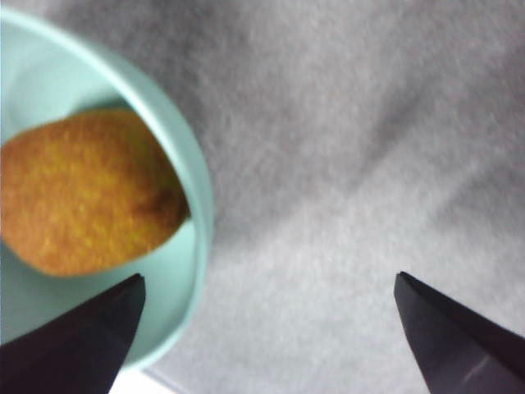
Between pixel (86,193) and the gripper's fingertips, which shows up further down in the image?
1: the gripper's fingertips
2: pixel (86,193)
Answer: 1
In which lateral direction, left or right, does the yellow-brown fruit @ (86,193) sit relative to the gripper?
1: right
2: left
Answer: 2
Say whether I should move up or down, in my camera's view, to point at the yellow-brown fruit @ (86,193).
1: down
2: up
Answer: 2
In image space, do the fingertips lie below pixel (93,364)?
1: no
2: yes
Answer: 1
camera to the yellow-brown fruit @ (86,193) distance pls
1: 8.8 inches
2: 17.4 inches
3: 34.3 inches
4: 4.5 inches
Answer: 4
